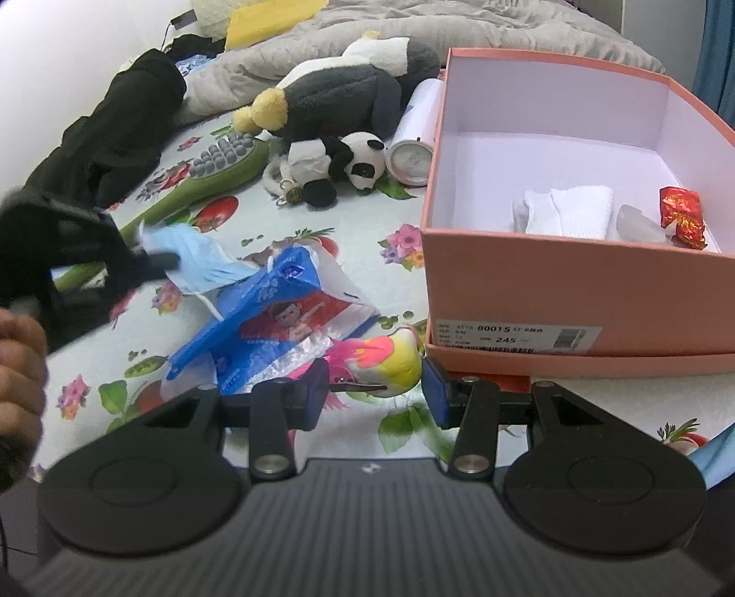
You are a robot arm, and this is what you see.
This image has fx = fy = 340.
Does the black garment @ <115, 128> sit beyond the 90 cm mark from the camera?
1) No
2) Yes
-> 1
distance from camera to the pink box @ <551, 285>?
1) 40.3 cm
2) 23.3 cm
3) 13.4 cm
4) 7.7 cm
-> 3
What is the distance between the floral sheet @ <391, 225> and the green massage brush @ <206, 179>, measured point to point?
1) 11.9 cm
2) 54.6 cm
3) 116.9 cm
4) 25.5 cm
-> 4
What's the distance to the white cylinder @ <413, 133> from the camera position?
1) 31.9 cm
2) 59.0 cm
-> 1
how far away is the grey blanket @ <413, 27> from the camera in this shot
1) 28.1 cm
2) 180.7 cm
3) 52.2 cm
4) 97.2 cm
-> 3
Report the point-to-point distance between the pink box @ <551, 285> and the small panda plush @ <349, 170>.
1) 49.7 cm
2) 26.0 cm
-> 2
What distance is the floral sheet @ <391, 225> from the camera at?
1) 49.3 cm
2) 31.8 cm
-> 2
